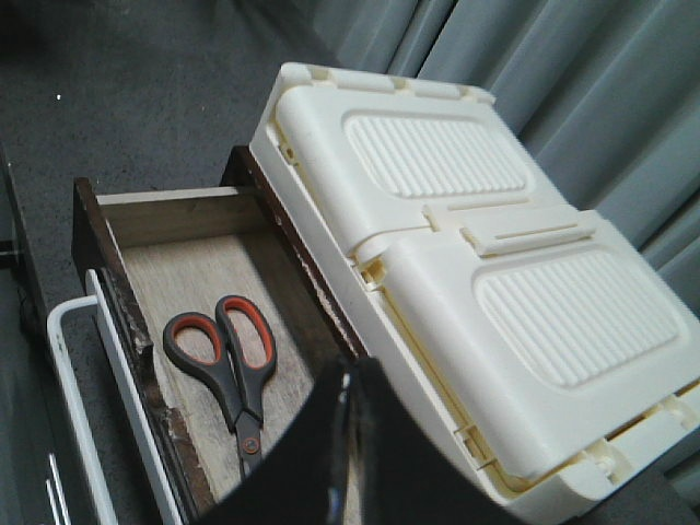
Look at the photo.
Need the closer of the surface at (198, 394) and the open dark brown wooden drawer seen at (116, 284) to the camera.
the open dark brown wooden drawer seen at (116, 284)
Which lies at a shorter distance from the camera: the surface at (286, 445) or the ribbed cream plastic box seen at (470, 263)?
the surface at (286, 445)
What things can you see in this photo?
There is a pair of scissors, a wooden drawer, a cream plastic box with ribbed lids, a white metal handle or frame, and grey drapery behind.
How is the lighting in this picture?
The lighting is rather dim, with the surroundings in shadow and the pale plastic standing out brightly.
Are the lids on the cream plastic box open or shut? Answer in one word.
Shut
